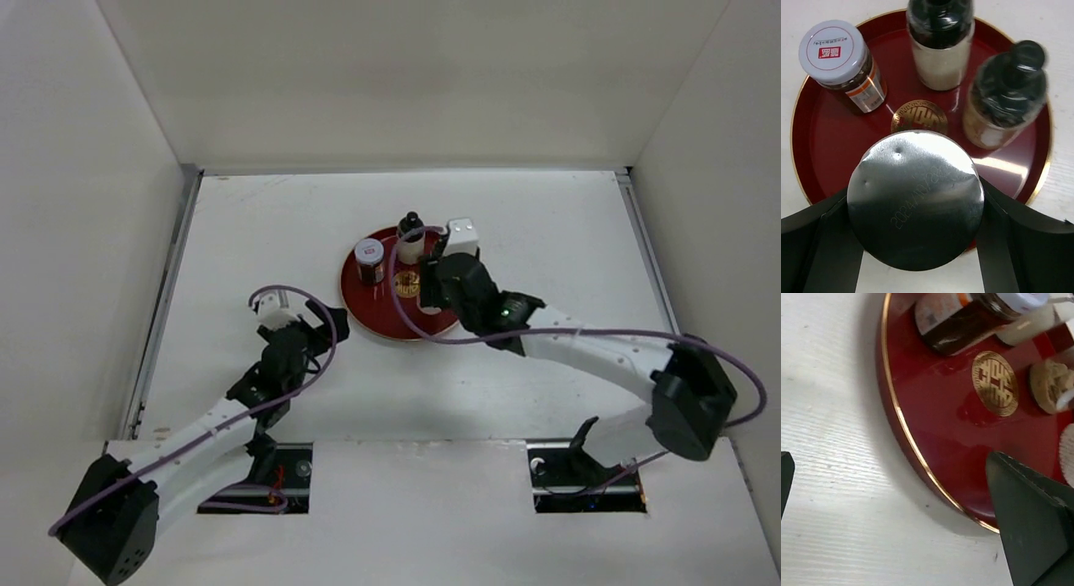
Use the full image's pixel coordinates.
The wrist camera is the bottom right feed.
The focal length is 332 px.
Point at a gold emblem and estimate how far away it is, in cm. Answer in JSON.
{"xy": [996, 382], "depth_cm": 34.0}
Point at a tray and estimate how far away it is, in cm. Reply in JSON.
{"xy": [930, 409], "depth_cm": 28.2}
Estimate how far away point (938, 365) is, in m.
0.30
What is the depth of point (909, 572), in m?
0.24
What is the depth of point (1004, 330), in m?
0.34
